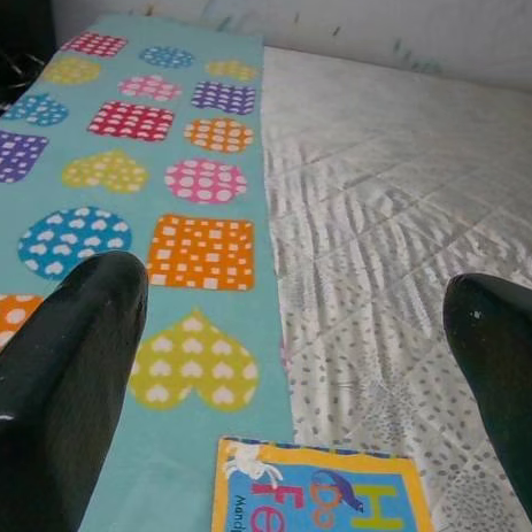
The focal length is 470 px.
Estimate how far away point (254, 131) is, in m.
0.871
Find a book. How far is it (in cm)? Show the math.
Pixel: (322, 491)
Endpoints: (216, 484), (422, 484)
Span in pixels = 422 - 216 = 206 px
Actual span ~ 17.8 cm
Distance = focal length * actual span / span in pixels = 470 * 17.8 / 206 = 40.6 cm
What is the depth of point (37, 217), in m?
0.590
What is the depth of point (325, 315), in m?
0.547
